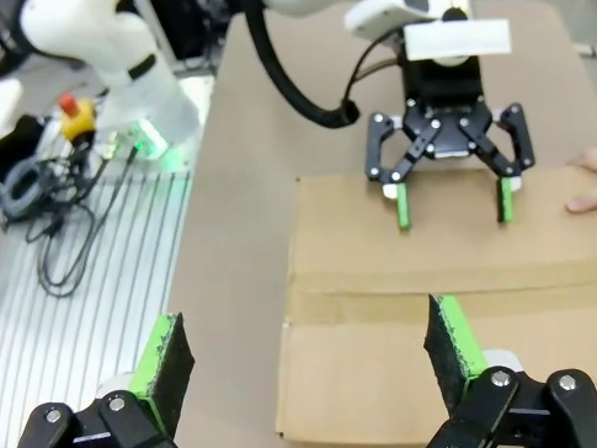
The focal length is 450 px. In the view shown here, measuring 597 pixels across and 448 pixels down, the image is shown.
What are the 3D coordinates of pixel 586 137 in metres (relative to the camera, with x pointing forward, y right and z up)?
(0.517, 0.397, 0.116)

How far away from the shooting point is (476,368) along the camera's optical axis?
0.322 ft

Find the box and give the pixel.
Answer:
(462,300)

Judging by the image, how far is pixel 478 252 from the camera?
37.0cm

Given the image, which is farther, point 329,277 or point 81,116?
point 81,116

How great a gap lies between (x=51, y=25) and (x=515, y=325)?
65.7 centimetres

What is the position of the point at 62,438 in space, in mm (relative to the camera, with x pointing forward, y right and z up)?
(85, -54, -50)

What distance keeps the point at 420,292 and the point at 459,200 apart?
3.85 inches

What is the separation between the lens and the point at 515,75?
590 mm

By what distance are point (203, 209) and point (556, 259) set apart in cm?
42.1

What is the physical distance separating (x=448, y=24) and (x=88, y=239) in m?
0.693

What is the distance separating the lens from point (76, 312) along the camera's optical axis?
688mm

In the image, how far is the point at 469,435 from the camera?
0.252 feet

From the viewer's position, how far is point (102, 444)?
8.9 cm

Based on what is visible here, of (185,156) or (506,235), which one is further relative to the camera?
(185,156)

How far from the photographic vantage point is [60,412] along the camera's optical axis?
0.090 meters

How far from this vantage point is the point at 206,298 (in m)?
0.511

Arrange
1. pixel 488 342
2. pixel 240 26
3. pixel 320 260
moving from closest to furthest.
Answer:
pixel 488 342 → pixel 320 260 → pixel 240 26
